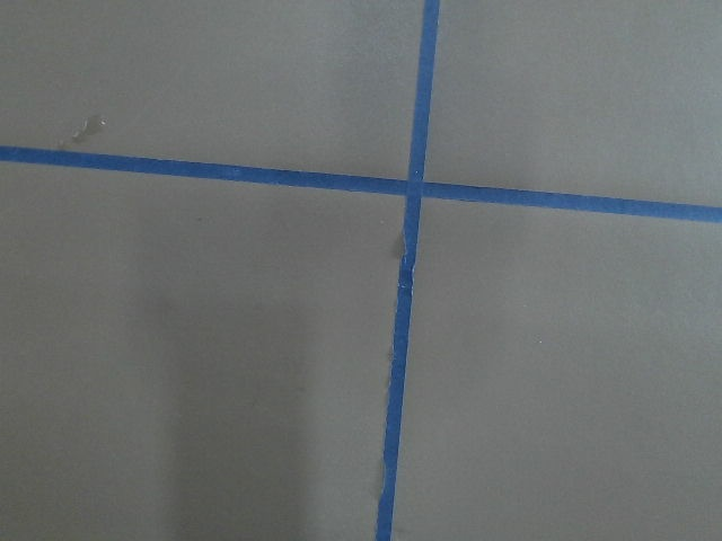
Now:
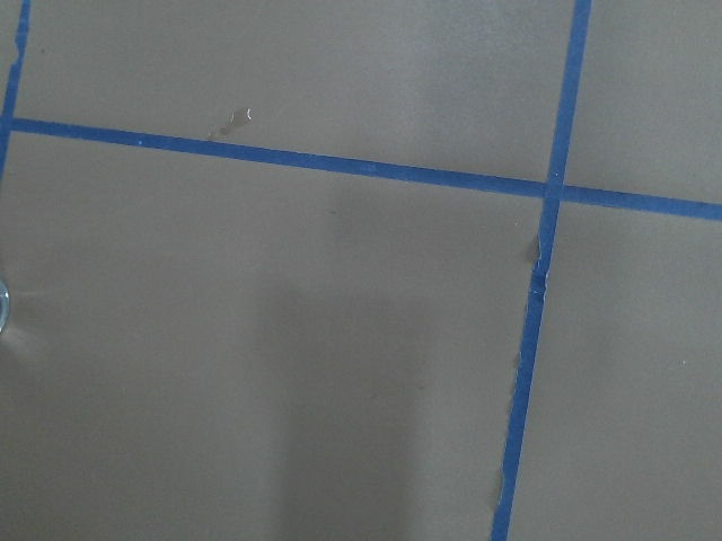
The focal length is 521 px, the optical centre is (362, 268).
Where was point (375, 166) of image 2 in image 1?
[239, 170]
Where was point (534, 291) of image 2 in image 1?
[402, 286]
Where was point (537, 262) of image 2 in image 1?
[403, 257]
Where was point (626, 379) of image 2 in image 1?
[491, 362]
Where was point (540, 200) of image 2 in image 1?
[403, 197]
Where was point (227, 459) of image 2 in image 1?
[107, 481]
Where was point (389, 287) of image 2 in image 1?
[263, 292]
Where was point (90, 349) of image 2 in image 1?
out of view
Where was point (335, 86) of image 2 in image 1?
[193, 89]
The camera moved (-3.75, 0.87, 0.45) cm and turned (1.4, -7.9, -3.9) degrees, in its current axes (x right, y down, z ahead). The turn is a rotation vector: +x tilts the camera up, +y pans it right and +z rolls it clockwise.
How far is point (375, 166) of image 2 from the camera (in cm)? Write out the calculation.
Same point in image 1: (239, 170)
Lens distortion: small
Corrected for the turn = (239, 170) rotated by (-1.4, 7.9, 3.9) degrees = (320, 180)
Shift in x = 320 − 375 = -55 px
Pixels from centre = 320 − 362 = -42 px
Depth = (focal length × move right − pixels from centre × move ahead) / shift = (521 × (-3.75) − (-42) × 0.45) / (-55) = (-1953.75 − (-18.9)) / (-55) = -1934.85 / (-55) = 35.2 cm
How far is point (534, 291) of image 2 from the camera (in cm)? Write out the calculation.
Same point in image 1: (402, 286)
Lens distortion: small
Corrected for the turn = (402, 286) rotated by (-1.4, 7.9, 3.9) degrees = (474, 304)
Shift in x = 474 − 534 = -60 px
Pixels from centre = 474 − 362 = 112 px
Depth = (focal length × move right − pixels from centre × move ahead) / shift = (521 × (-3.75) − 112 × 0.45) / (-60) = (-1953.75 − 50.4) / (-60) = -2004.15 / (-60) = 33.4 cm
